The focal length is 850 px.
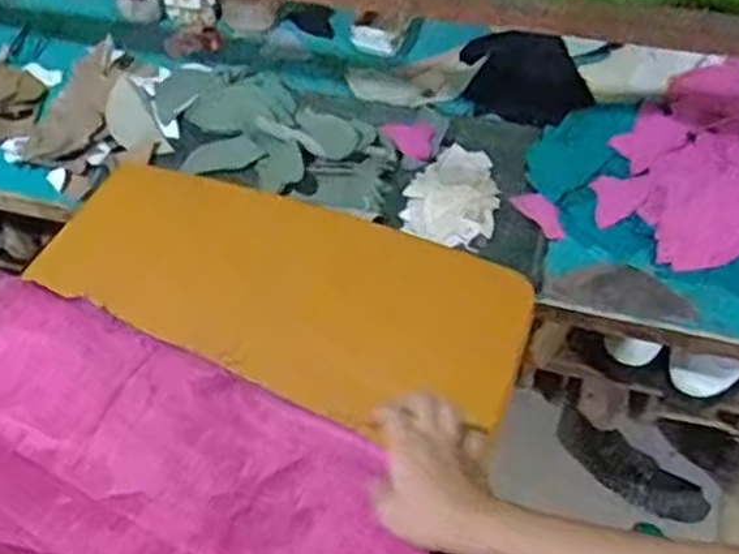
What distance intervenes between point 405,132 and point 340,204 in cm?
14.6

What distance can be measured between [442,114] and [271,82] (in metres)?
0.227

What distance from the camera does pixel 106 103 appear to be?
1.042 meters

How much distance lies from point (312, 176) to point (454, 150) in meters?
0.185

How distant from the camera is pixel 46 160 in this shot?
104.4cm

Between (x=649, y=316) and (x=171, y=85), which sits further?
(x=171, y=85)

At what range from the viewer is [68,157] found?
1.043 m

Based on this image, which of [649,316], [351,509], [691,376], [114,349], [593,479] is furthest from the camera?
[593,479]

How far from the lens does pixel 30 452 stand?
694mm

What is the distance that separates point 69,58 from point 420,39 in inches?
19.19

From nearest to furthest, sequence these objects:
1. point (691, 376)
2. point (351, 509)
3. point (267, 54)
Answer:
1. point (351, 509)
2. point (691, 376)
3. point (267, 54)

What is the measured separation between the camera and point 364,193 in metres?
0.974

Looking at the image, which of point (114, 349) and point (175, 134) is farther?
point (175, 134)

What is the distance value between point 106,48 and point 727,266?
78.9cm

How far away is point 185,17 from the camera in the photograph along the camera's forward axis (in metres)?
1.189

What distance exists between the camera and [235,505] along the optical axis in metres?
0.644

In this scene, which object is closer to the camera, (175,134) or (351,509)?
(351,509)

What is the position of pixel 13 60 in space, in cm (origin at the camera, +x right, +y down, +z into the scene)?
(-48.1, -29.0, 114.8)

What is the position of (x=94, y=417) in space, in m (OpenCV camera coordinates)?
(-0.233, 0.119, 0.701)

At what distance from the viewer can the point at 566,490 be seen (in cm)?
139.7

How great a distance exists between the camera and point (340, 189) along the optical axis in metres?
0.977

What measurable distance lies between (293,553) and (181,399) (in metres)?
0.168

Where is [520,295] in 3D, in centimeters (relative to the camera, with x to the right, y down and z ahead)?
(14.7, 1.9, 84.8)
